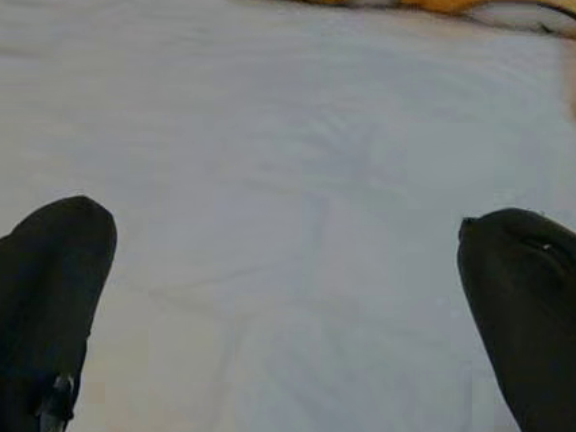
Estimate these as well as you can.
Question: Point (248, 367) — depth? In centimetres, please. Answer in JSON.
Answer: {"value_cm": 28.5}

Question: Point (333, 72) — depth? In centimetres, please. Answer in JSON.
Answer: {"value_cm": 49.6}

Question: Point (548, 428) — depth? In centimetres, please. Answer in JSON.
Answer: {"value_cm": 7.9}

Question: Point (290, 273) — depth? In centimetres, please. Answer in JSON.
Answer: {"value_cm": 32.9}

Question: Point (377, 386) — depth? In centimetres, please. Answer in JSON.
Answer: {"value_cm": 28.7}

